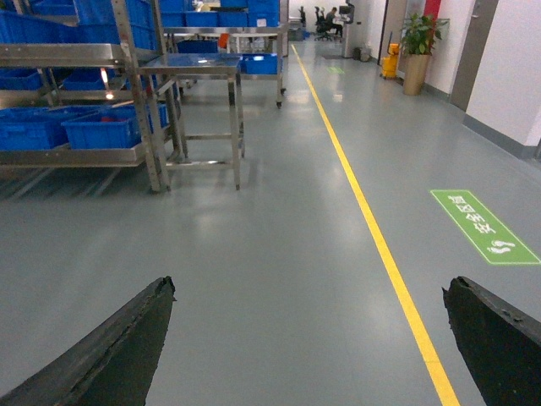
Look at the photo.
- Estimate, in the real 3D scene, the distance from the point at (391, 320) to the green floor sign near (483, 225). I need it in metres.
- about 0.99 m
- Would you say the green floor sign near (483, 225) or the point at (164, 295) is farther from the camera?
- the green floor sign near (483, 225)
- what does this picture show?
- it shows an indoor work area with a shiny grey floor, metal shelving on the left and a corridor stretching into the background.
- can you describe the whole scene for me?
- two dark gripper fingers reach in from the bottom corners over a smooth grey floor with a yellow line running along it. on the left there are metal racks holding blue bins, and on the right there's a green marking on the floor near a white wall. further back you can see a potted plant, something yellow and some office chairs.
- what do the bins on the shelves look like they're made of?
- they look like they're made of plastic.
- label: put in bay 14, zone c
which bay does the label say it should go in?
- bay 14
